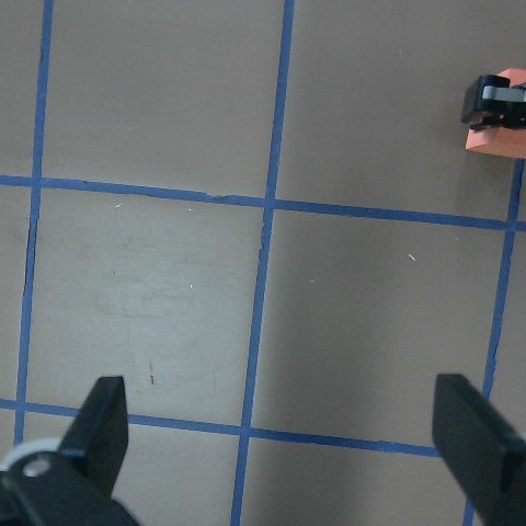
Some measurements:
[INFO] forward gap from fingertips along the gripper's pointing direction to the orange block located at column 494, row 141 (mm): 321
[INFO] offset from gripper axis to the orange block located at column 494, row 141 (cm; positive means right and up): (+20.4, +8.1)
